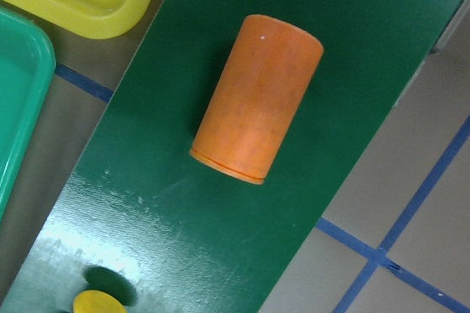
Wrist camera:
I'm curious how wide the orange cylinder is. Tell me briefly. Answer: Something like 1.8 inches.
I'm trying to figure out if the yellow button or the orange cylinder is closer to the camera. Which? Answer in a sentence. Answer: The orange cylinder is closer to the camera.
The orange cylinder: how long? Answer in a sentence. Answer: It's about 3.2 inches long.
